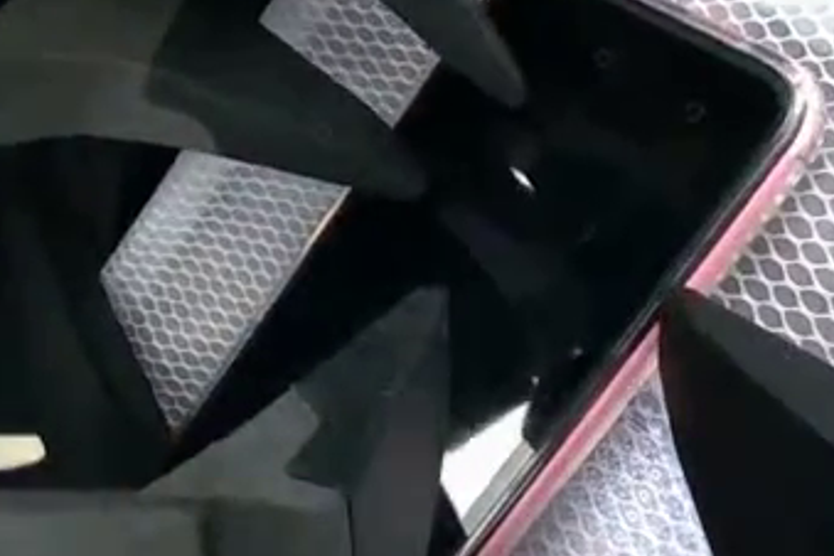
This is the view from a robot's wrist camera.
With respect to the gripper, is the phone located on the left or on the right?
right
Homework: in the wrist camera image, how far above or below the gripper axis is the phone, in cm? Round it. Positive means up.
1
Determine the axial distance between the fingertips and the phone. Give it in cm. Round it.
2
